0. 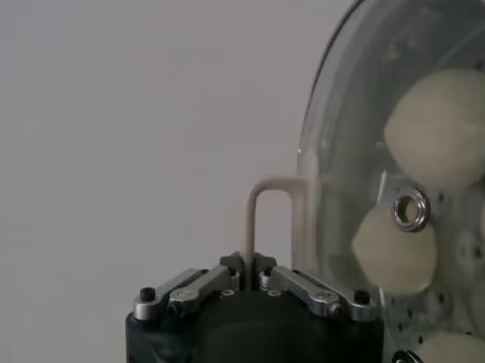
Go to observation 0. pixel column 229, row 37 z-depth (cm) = 50
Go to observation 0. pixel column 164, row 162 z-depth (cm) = 47
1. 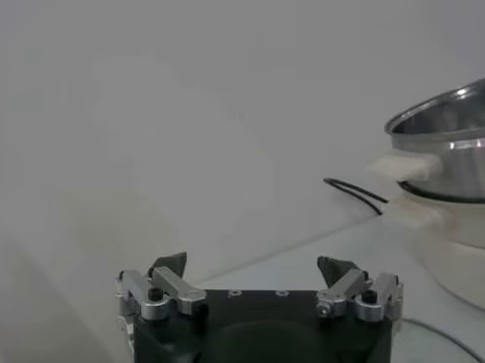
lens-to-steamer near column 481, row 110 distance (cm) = 47
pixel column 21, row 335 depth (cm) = 62
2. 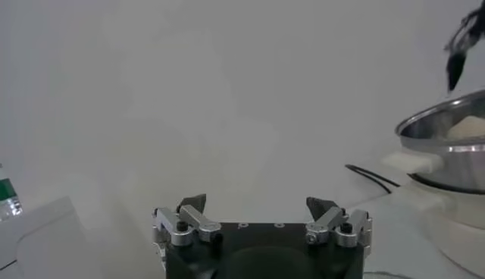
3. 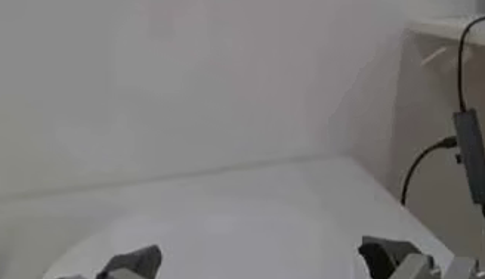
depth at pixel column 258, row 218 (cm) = 64
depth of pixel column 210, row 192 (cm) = 72
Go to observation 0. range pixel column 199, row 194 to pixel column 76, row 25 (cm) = 32
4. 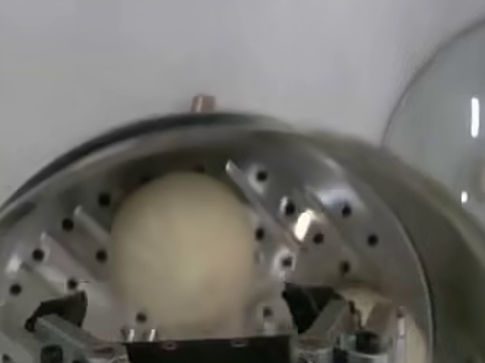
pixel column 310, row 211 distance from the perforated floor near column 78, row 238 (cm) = 12
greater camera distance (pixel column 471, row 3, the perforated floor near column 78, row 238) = pixel column 471, row 3
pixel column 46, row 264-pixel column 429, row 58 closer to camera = pixel column 46, row 264
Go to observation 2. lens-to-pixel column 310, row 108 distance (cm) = 63
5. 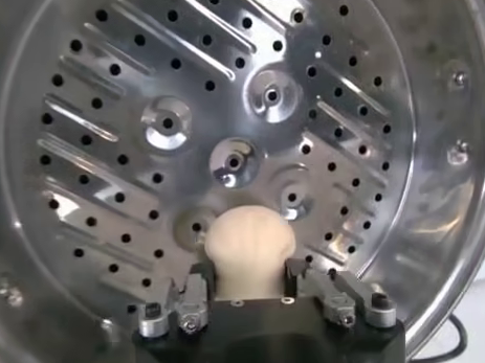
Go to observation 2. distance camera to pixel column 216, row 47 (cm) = 61
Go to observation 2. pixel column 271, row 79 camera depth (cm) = 62
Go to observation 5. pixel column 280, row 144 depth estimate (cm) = 24
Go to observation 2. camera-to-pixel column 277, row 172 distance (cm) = 66
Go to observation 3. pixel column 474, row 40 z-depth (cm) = 61
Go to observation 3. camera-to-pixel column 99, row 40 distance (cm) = 70
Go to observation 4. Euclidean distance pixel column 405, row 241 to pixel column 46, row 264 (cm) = 19
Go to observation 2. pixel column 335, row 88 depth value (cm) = 63
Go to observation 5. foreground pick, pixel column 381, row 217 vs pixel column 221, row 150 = pixel column 221, row 150
